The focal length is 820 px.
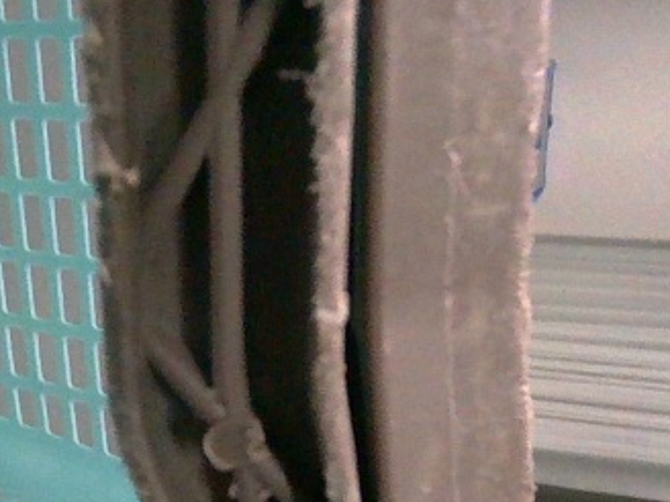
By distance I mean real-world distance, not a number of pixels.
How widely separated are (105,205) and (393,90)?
0.027m

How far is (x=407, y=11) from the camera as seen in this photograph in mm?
74

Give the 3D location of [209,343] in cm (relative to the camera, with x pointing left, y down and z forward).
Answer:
(1.2, 0.9, 7.6)

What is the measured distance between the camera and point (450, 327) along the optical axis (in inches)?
2.99

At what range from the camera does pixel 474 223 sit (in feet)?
0.251

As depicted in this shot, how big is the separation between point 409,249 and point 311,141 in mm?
13

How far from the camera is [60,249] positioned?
29.9 centimetres

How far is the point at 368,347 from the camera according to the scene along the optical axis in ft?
0.243

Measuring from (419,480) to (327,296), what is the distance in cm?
1.9

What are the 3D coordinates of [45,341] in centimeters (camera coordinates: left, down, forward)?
(11.5, 3.6, 31.3)

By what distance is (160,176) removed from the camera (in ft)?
0.243

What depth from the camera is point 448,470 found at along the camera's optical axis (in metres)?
0.074

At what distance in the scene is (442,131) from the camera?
7.5 centimetres

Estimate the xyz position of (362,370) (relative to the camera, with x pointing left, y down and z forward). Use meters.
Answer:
(-0.002, 0.011, 0.074)

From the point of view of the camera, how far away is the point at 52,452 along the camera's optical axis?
1.058ft

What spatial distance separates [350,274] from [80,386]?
0.261 m
